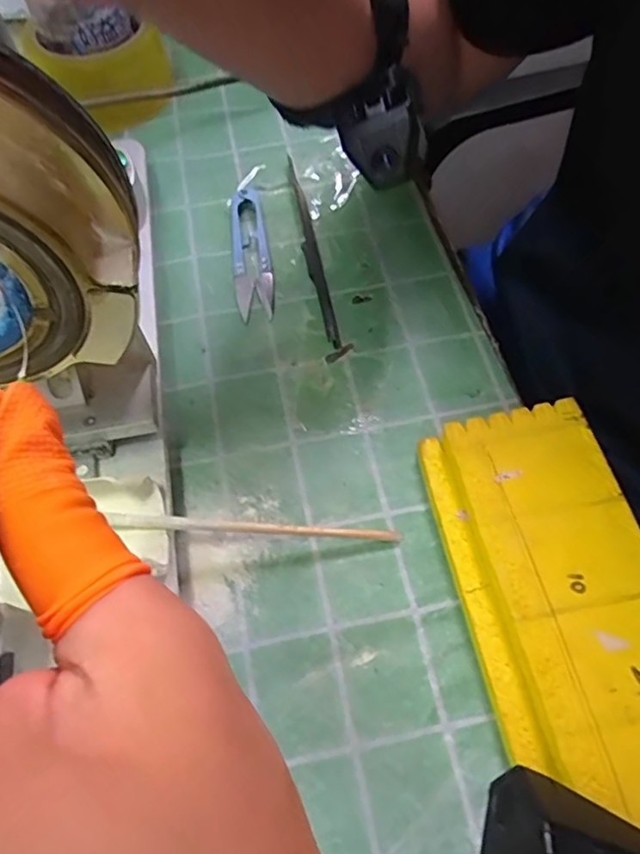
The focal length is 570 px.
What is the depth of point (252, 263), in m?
0.36
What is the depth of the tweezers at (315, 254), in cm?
36.5
